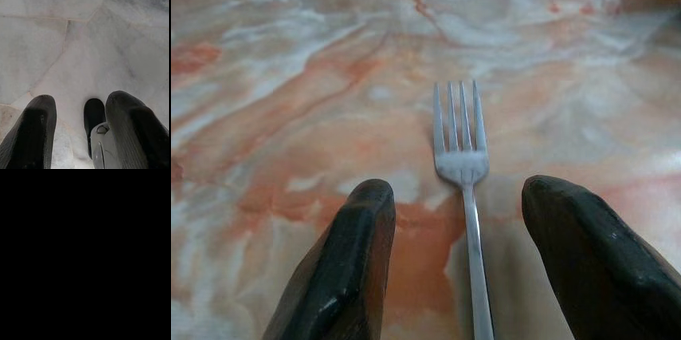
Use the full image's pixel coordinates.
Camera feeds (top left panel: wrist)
(1) Looking at this photo, what's the depth of the spot at pixel 7,7 (mm)? Number only.
Solution: 690
(2) Could you tell me how far apart the spot at pixel 17,10 and the spot at pixel 7,7 really are (mm)? Number only.
Solution: 41
(3) What depth does the camera see the pale marble floor near 7,44 at (mm)? Number only.
Solution: 687
(4) I'm trying to tell which is farther from the camera, the spot at pixel 27,76 or the spot at pixel 112,102.
Solution: spot at pixel 27,76
